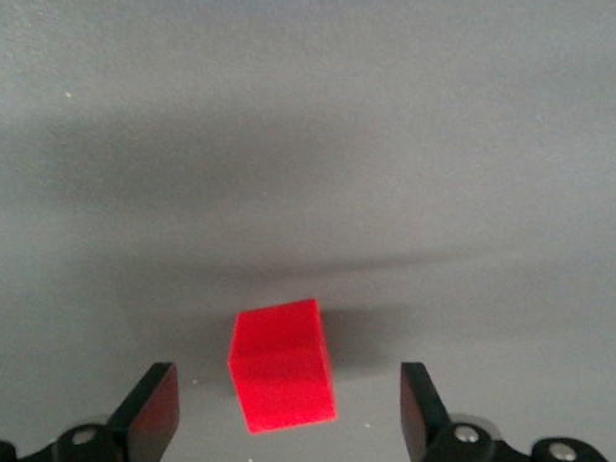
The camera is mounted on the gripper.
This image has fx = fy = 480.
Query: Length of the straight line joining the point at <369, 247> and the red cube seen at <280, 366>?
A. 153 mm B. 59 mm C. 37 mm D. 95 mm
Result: B.
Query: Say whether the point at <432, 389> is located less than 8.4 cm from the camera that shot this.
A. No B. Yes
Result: A.
